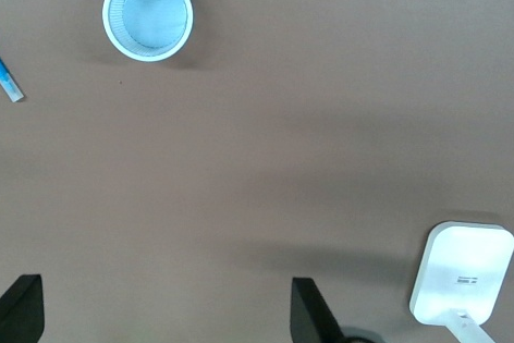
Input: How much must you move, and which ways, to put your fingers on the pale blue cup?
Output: 48 millimeters to the left; 161 millimeters up; 370 millimeters forward
